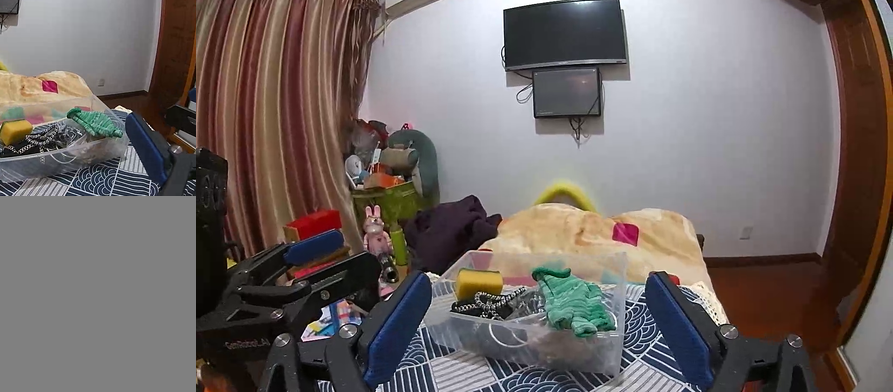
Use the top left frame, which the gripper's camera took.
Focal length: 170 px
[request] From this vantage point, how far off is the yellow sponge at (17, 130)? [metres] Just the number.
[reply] 0.28
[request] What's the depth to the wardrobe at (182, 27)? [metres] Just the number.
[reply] 1.90
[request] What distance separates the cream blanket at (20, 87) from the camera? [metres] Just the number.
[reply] 0.76
